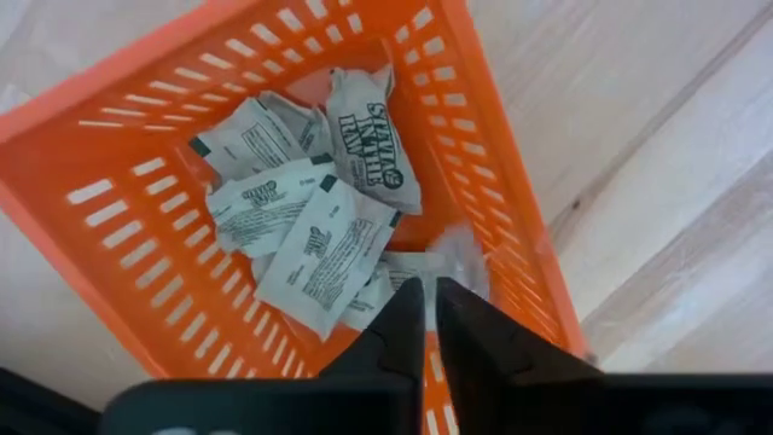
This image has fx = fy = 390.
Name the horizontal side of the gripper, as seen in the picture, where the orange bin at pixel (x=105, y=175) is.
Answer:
left
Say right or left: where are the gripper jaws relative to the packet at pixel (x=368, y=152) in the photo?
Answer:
right
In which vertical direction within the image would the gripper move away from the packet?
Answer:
down
